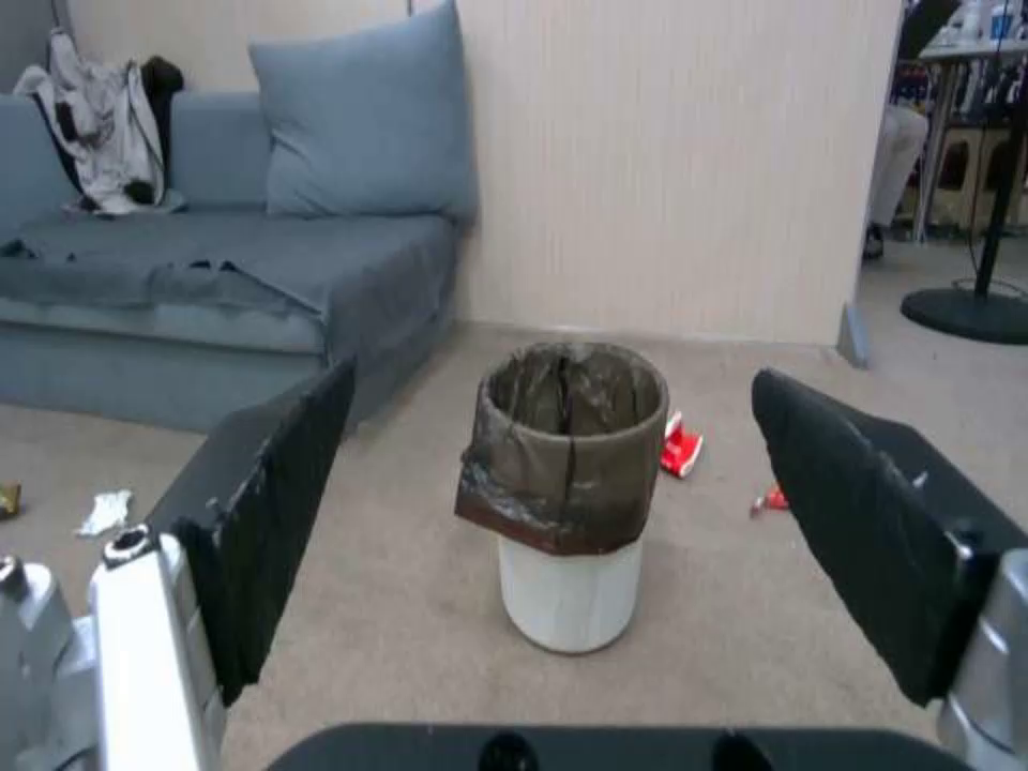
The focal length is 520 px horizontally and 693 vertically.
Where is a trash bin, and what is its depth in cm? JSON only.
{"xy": [562, 458], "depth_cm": 58.0}
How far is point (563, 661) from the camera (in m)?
0.699
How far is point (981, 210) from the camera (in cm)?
305.5
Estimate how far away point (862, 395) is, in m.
1.311
